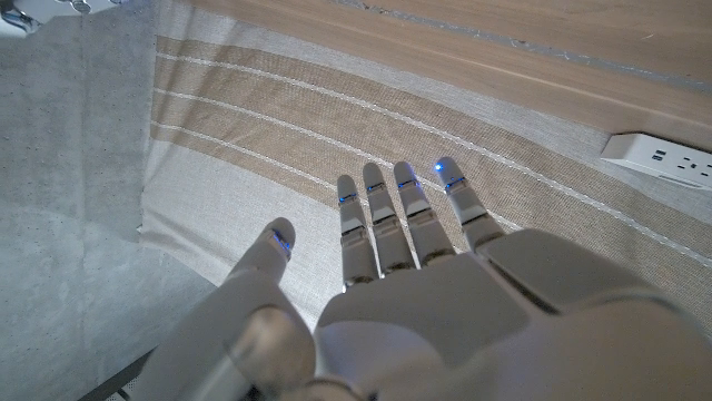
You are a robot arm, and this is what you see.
The point at (422,129) is it farther from camera than the point at (467,54)?
1) Yes 2) No
1
how far away is the point at (603,211) from the point at (467,54)
1) 0.204 m 2) 0.101 m 3) 0.412 m
3
The point at (122,344) from the point at (553,101), distance?
1) 1.761 m 2) 0.533 m 3) 0.969 m
1
